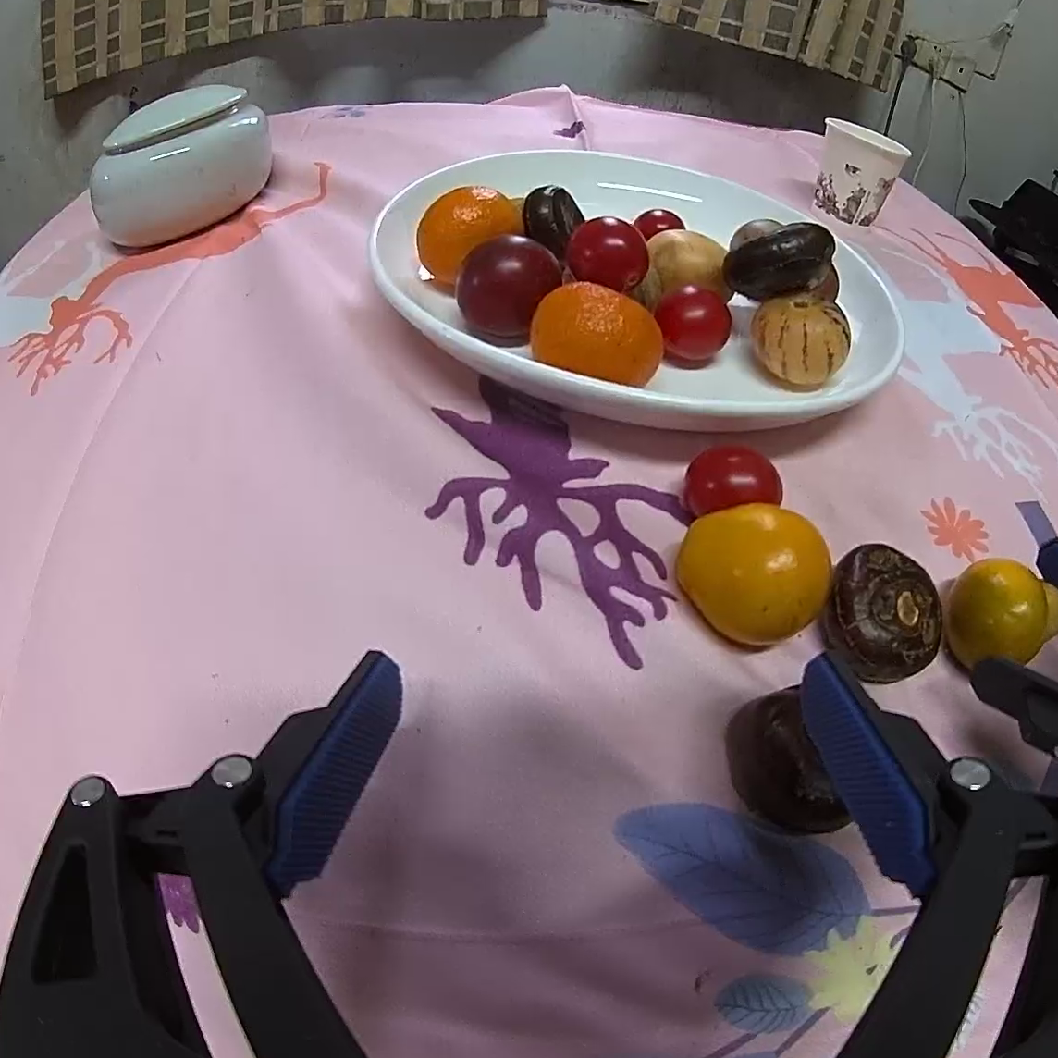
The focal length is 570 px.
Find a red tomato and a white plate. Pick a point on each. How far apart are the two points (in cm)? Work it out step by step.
Red tomato: pixel (730, 475), depth ≈ 16.8 cm
White plate: pixel (601, 187), depth ≈ 31.5 cm
Offset in the image plane ≈ 19.1 cm
Depth offset = 31.5 - 16.8 = 14.7 cm
Total distance = √(offset in the image plane² + depth offset²) = √(19.1² + 14.7²) = 24.1 cm
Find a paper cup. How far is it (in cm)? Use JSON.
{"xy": [864, 162], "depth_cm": 33.4}
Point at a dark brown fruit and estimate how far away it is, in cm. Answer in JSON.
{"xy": [781, 784], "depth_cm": 11.8}
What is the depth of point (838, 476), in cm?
20.8
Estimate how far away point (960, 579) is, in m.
0.162
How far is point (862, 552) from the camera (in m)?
0.162
